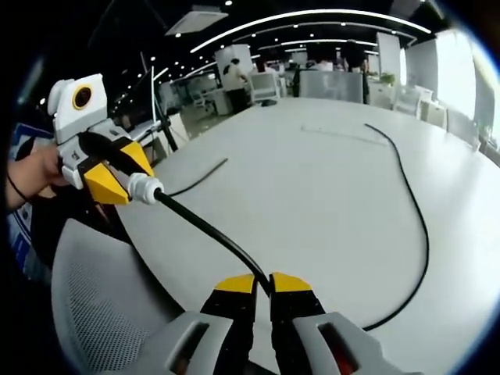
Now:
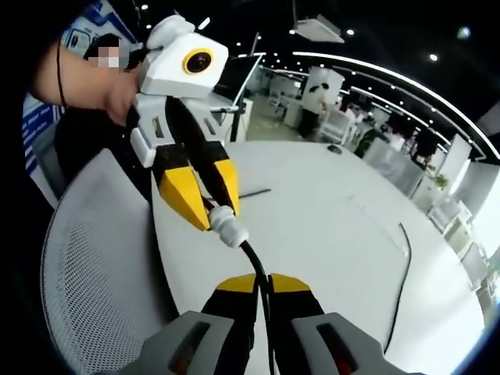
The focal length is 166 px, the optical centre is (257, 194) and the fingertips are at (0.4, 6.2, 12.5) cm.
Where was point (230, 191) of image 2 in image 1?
[139, 161]
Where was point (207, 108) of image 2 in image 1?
[110, 122]
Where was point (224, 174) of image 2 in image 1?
[130, 152]
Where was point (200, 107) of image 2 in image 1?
[104, 126]
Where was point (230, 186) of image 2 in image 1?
[137, 158]
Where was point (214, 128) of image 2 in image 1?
[118, 131]
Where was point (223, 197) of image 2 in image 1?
[134, 168]
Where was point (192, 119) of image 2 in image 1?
[98, 135]
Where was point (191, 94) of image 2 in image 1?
[92, 121]
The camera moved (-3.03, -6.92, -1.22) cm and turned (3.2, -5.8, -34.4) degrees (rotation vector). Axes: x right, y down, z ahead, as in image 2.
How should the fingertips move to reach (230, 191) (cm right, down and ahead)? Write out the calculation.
Same point in image 1: (139, 161)
Lens distortion: too large to triangulate
Depth ≈ 13.3 cm
Right of the camera = (x − centre x) × depth ÷ focal length = (230 − 257) × 13.3 ÷ 166 = -2.2 cm
Down from the camera = (y − centre y) × depth ÷ focal length = (191 − 194) × 13.3 ÷ 166 = -0.2 cm
From the fingertips = (right, down, depth) − fingertips = (-2.2, -0.2, 13.3) − (0.4, 6.2, 12.5) = (-2.6, -6.4, 0.8) cm
Between the fingers? no
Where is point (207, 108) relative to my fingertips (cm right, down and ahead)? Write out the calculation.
Same point in image 1: (110, 122)
Lens distortion: too large to triangulate
Depth ≈ 16.1 cm
Right of the camera ≈ -5.6 cm
Down from the camera ≈ -9.7 cm
From the fingertips = (right, down, depth) − fingertips = (-5.6, -9.7, 16.1) − (0.4, 6.2, 12.5) = (-6.0, -15.9, 3.6) cm
Between the fingers? no
